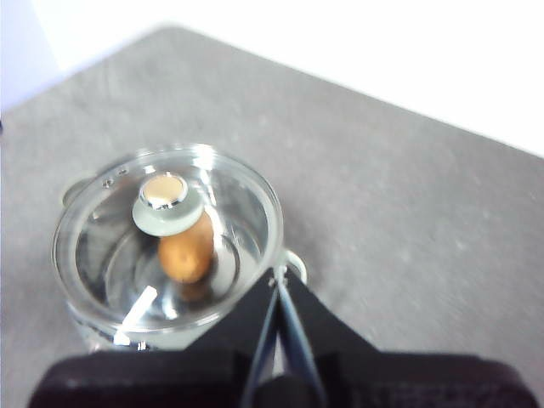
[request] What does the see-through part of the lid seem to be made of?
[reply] Clear glass
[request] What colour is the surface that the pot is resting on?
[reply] Grey
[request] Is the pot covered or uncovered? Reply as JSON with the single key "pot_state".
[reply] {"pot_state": "covered"}
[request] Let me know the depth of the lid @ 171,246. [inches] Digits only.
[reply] 17.1
